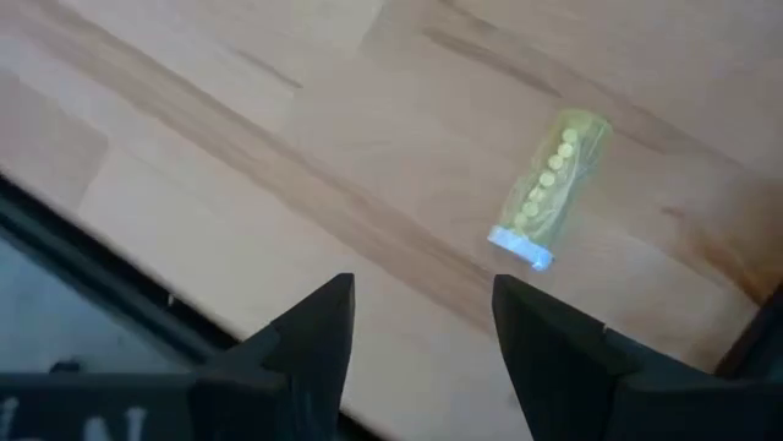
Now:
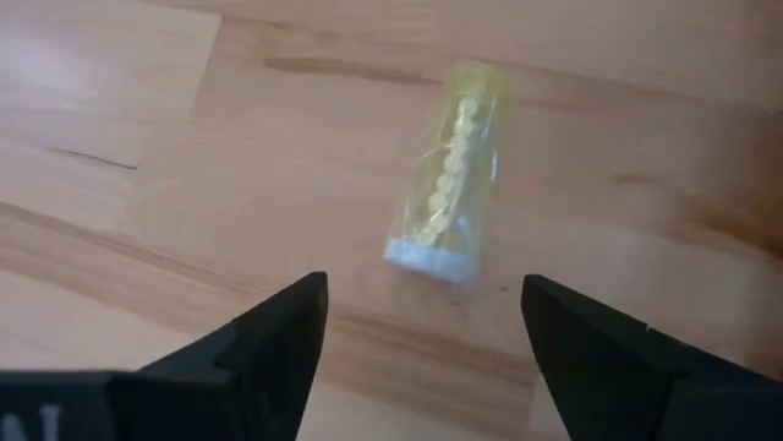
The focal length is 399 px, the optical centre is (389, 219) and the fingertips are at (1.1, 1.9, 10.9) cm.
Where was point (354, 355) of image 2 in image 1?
[444, 279]
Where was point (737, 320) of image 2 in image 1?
[698, 326]
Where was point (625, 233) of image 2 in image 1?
[652, 250]
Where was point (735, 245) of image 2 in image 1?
[719, 276]
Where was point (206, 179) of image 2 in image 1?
[356, 115]
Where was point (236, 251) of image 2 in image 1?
[368, 178]
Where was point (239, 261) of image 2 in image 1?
[370, 186]
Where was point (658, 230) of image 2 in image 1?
[673, 253]
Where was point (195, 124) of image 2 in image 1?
[356, 66]
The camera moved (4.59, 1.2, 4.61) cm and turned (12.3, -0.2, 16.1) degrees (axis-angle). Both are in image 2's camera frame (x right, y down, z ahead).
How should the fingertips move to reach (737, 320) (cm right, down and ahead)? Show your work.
In image 1: (698, 326)
Lens distortion: small, but there's too little parallax to triangulate reliably
Estimated depth ≈ 11.5 cm
Right of the camera ≈ 10.2 cm
Down from the camera ≈ 3.0 cm
Offset = (right, down, depth) − fingertips = (10.2, 3.0, 11.5) − (1.1, 1.9, 10.9) = (9.1, 1.1, 0.6) cm
Would the fingertips close on that exact spot? no
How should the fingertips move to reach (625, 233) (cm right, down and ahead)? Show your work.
In image 1: (652, 250)
Lens distortion: small
With the camera's turn undone = (652, 250) rotated by (-12.3, 0.2, -16.1) degrees = (670, 260)
Shift in x = 670 − 625 = 45 px
Pixels from centre = 670 − 389 = 281 px
Depth = (focal length × move right − pixels from centre × move ahead) ÷ shift = (399 × 4.59 − 281 × 4.61) ÷ 45 = (1831.41 − 1295.41) ÷ 45 = 536 ÷ 45 = 11.9 cm
Right of the camera = (x − centre x) × depth ÷ focal length = (625 − 389) × 11.9 ÷ 399 = 7.0 cm
Down from the camera = (y − centre y) × depth ÷ focal length = (233 − 219) × 11.9 ÷ 399 = 0.4 cm
Offset = (right, down, depth) − fingertips = (7.0, 0.4, 11.9) − (1.1, 1.9, 10.9) = (5.9, -1.5, 1.0) cm
Would the fingertips close on that exact spot? no
